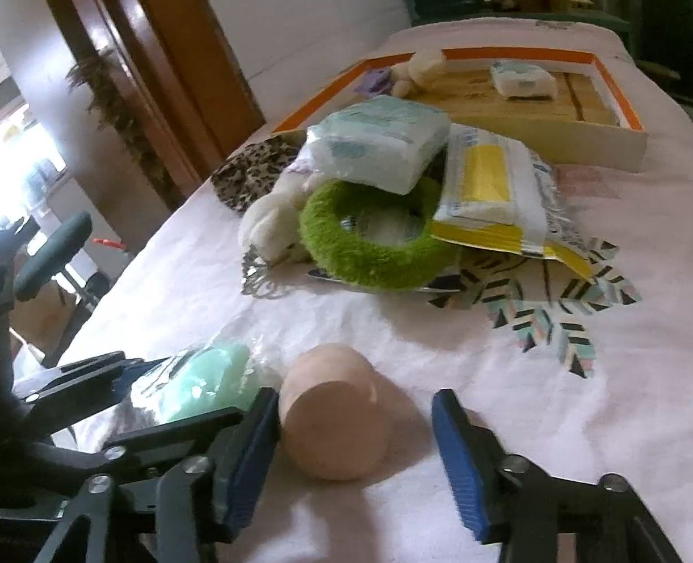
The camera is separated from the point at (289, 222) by 181 millimetres.
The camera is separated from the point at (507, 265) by 153 millimetres.
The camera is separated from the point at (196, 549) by 47 millimetres.
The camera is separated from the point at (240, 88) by 400 millimetres.
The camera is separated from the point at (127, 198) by 572 millimetres.
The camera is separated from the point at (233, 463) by 75 millimetres.
